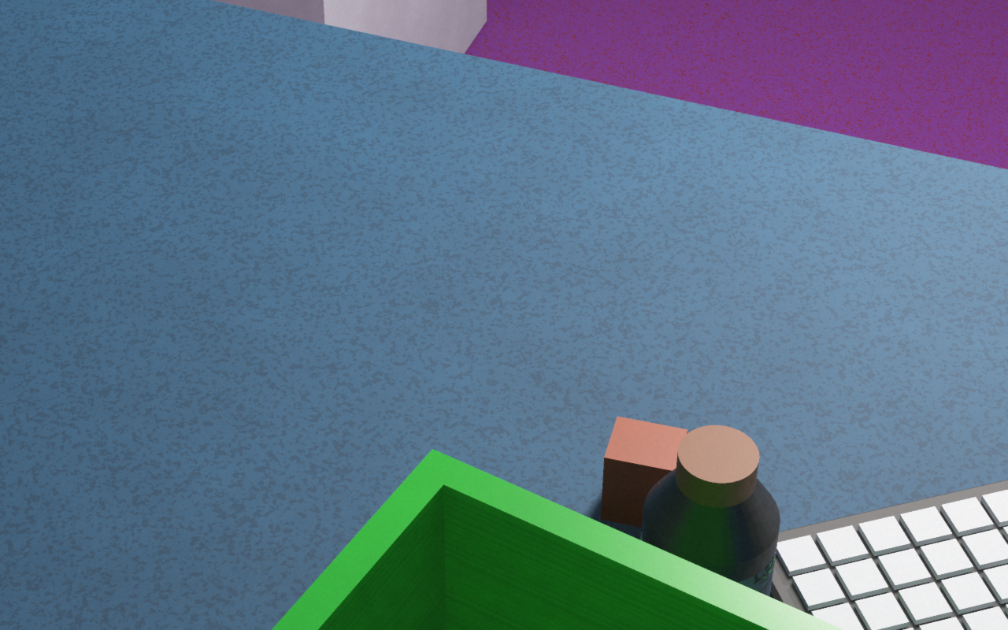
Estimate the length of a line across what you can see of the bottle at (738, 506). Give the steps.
Real size ≈ 4.6 cm
Opposite edges: (666, 475), (778, 524)
Size in pixels = √((778 − 666)² + (524 − 475)²) = 122 px
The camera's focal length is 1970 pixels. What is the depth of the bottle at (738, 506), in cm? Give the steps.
Distance from the camera = focal length × real size ÷ size in pixels = 1970 × 4.6 ÷ 122 = 74.3 cm
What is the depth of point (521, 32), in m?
2.362
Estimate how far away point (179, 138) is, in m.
1.051
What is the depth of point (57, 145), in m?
1.045
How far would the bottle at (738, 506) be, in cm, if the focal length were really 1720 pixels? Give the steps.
Distance from the camera = focal length × real size ÷ size in pixels = 1720 × 4.6 ÷ 122 = 64.9 cm
